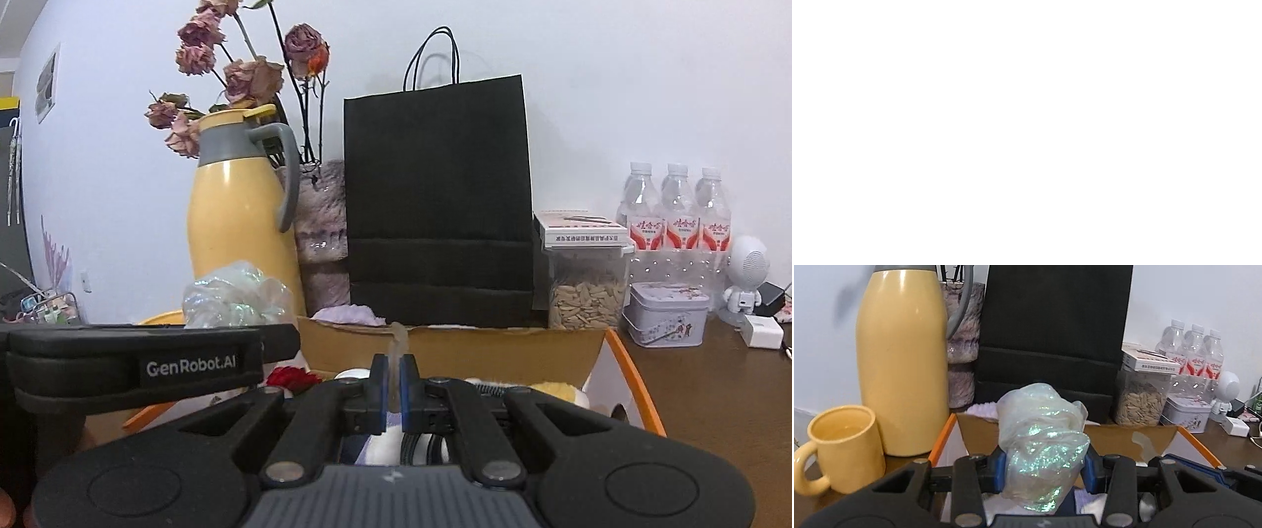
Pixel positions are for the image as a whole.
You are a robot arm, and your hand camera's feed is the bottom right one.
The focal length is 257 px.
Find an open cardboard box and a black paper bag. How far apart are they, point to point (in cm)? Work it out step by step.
Open cardboard box: at (1113, 435), depth ≈ 33.7 cm
Black paper bag: at (1055, 328), depth ≈ 43.6 cm
Offset in the image plane ≈ 18.3 cm
Depth offset = 43.6 - 33.7 = 9.9 cm
Total distance = √(offset in the image plane² + depth offset²) = √(18.3² + 9.9²) = 20.8 cm
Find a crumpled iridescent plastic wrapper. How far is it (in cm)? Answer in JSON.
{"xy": [1041, 445], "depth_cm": 11.6}
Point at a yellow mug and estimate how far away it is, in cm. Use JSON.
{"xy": [841, 449], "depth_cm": 20.1}
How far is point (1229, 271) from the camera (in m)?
0.50
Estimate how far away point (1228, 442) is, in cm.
45.1
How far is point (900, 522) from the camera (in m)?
0.05
